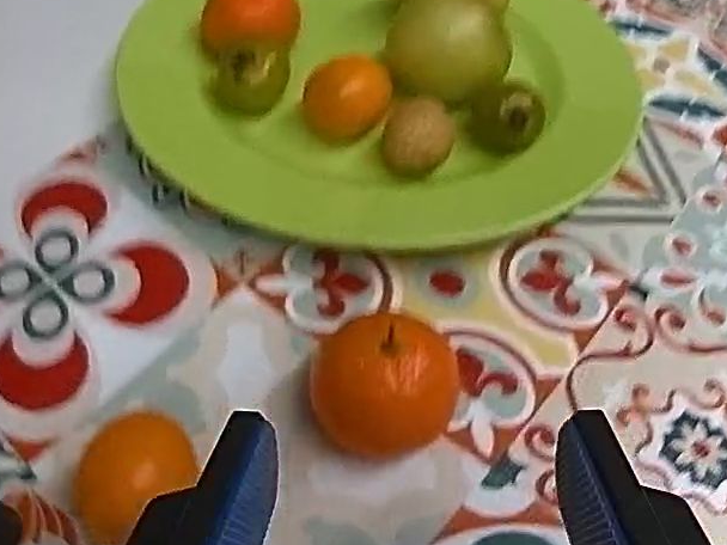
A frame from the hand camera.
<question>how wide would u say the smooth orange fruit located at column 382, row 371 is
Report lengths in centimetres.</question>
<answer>~4.1 centimetres</answer>
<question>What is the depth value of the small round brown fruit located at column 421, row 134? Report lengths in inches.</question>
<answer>~10.2 inches</answer>
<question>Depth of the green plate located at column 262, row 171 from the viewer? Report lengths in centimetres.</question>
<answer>~25.4 centimetres</answer>
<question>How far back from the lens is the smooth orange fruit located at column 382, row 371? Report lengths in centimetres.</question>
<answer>~18.5 centimetres</answer>
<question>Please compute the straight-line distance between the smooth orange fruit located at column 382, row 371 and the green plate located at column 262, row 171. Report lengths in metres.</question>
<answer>~0.100 metres</answer>
